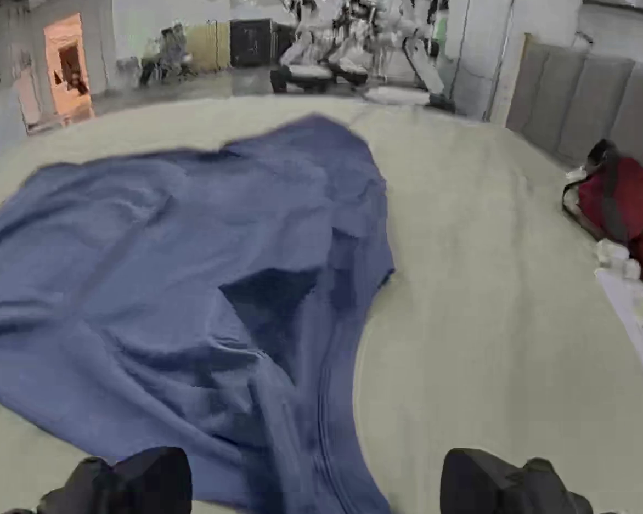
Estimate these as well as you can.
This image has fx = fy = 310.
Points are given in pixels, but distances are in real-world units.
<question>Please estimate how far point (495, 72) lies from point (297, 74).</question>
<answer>2.08 meters</answer>
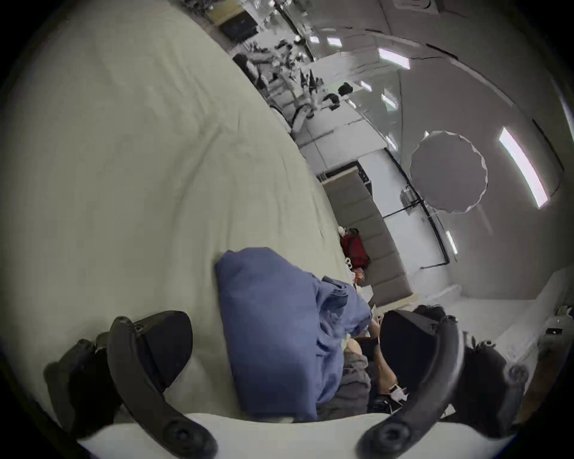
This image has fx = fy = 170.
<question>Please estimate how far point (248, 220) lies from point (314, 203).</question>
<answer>0.51 meters</answer>
